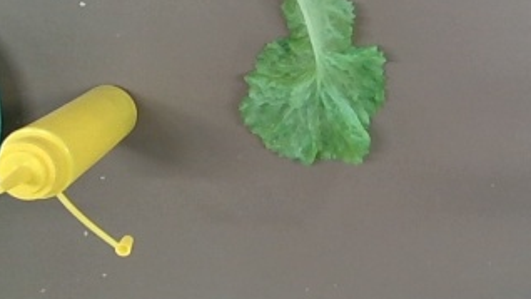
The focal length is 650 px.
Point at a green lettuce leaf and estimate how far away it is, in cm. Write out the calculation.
Position in the image: (316, 87)
Edges: (261, 50), (385, 90)
Size in the image = √((385 − 261)² + (90 − 50)²) = 130 px
Physical size ≈ 10.7 cm
Depth = focal length × physical size ÷ size in the image = 650 × 10.7 ÷ 130 = 53.5 cm
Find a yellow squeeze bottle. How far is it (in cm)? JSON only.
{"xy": [52, 151], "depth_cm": 40.1}
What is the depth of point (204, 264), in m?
0.58
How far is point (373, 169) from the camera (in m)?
0.56
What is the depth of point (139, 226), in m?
0.57
